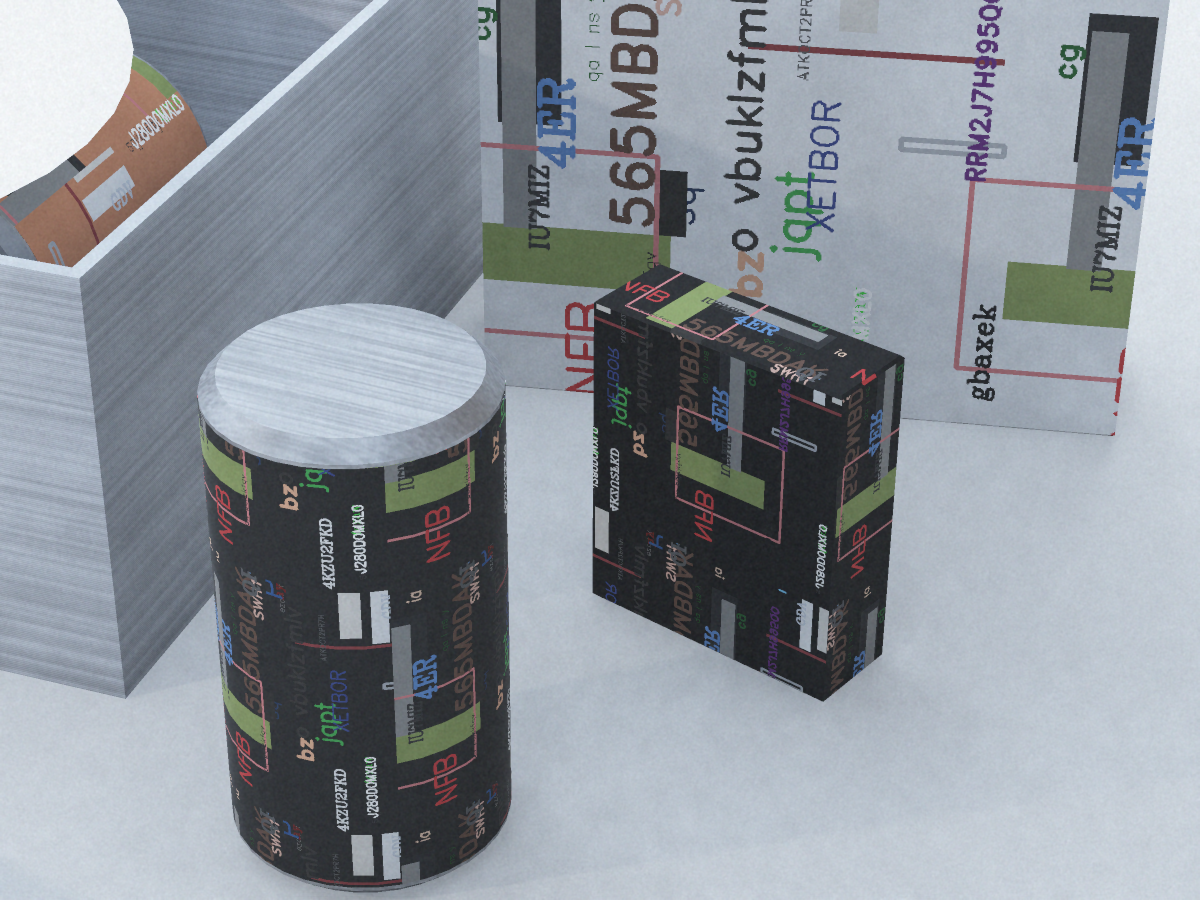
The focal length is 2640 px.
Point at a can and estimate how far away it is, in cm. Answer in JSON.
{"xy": [361, 591], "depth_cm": 55.6}
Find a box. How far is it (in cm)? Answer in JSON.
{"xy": [744, 477], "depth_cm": 65.1}
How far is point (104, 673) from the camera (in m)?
0.665
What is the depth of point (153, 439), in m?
0.655
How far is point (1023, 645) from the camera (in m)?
0.688
